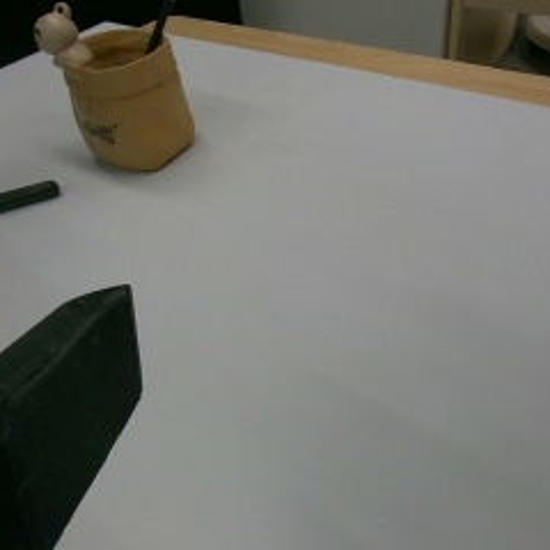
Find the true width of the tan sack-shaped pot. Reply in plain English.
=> Close to 7.7 cm.
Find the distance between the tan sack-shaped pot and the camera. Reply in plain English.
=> Estimated at 33.4 cm.
